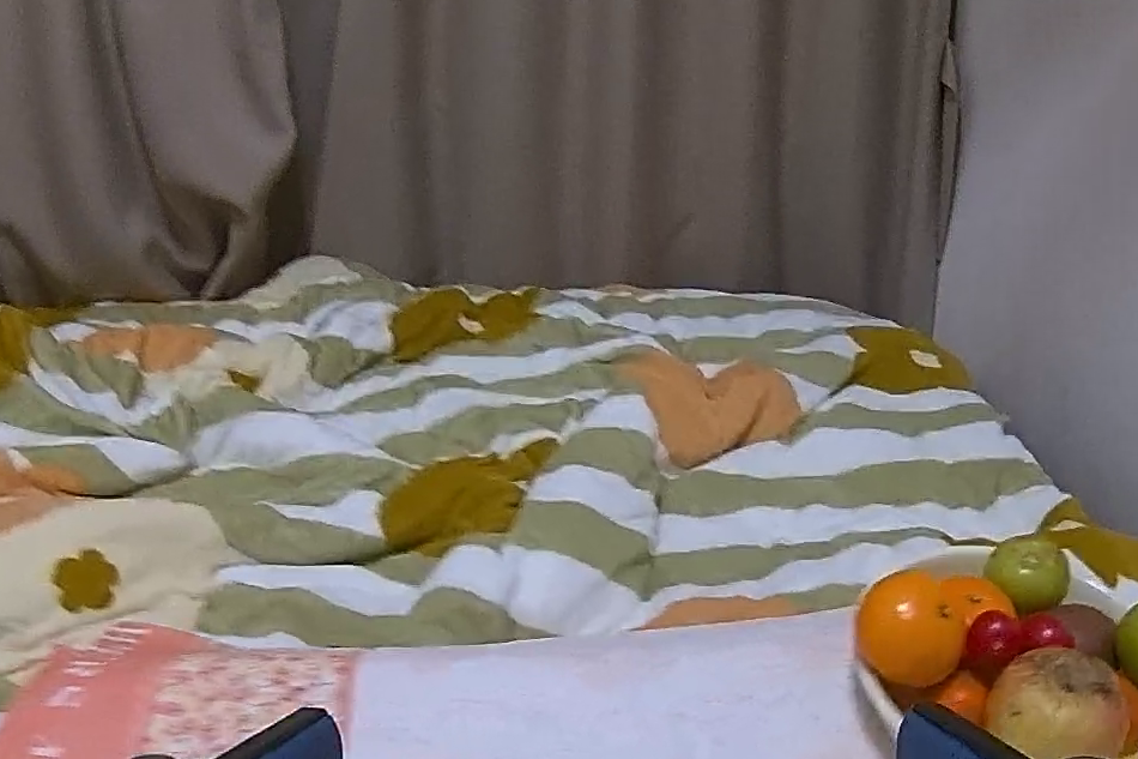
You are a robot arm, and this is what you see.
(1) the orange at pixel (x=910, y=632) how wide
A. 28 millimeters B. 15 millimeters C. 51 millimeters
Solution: C
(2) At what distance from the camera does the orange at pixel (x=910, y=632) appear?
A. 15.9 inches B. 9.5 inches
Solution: A
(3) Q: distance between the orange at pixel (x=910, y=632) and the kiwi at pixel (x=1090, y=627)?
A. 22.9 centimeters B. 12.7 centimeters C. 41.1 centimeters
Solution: B
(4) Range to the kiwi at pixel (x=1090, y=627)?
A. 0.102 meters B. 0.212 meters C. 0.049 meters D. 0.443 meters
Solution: D
